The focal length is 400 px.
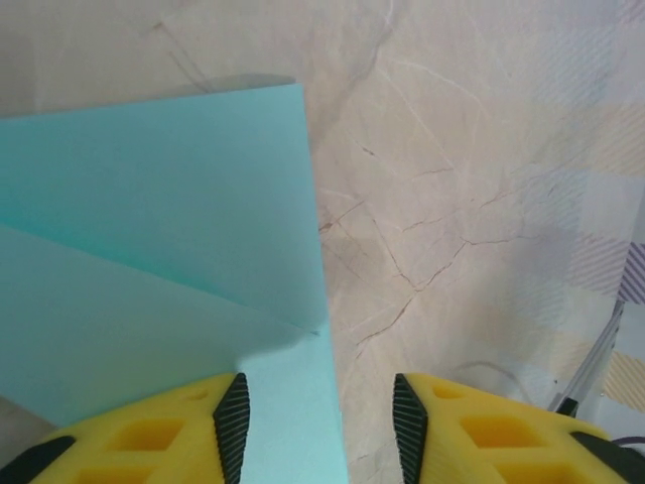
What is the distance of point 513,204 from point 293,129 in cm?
14.1

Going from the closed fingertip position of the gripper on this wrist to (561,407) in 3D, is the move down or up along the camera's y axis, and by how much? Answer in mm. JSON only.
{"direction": "down", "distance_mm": 136}

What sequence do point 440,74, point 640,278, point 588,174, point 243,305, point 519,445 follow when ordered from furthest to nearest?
point 640,278 → point 588,174 → point 440,74 → point 243,305 → point 519,445

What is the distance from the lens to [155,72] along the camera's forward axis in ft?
0.217

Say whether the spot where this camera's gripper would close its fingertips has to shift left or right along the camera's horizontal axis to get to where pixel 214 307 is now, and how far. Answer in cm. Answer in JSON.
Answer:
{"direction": "left", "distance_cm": 2.3}

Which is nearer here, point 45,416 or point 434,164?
point 45,416

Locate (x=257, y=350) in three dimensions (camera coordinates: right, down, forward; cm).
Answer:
(-1.5, 2.6, 9.7)

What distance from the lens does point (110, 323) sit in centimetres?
7.1

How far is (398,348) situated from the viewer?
146 millimetres

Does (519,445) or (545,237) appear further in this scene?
(545,237)

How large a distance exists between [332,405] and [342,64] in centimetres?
9.9

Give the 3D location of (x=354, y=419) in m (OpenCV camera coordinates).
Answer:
(0.013, 0.061, 0.136)

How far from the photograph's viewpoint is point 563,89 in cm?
19.7

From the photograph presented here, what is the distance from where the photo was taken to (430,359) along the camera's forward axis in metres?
0.167

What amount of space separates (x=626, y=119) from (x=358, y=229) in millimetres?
309

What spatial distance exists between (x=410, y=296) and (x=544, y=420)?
7.8 centimetres

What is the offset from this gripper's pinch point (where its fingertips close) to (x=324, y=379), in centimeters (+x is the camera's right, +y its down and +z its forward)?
(0.1, 0.6, 2.6)

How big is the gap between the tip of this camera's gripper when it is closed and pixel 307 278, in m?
0.028

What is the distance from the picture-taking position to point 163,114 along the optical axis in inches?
2.71

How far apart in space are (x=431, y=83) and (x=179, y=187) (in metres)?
0.085

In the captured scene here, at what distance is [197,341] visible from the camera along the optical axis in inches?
3.33

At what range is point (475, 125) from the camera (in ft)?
0.474

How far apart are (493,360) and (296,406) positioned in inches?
6.10

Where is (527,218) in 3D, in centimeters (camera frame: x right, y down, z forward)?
(11.0, -1.3, 20.6)

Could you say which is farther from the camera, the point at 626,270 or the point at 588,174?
the point at 626,270

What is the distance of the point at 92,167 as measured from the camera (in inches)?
2.48

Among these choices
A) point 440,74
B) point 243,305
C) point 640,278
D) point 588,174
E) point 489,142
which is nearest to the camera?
point 243,305
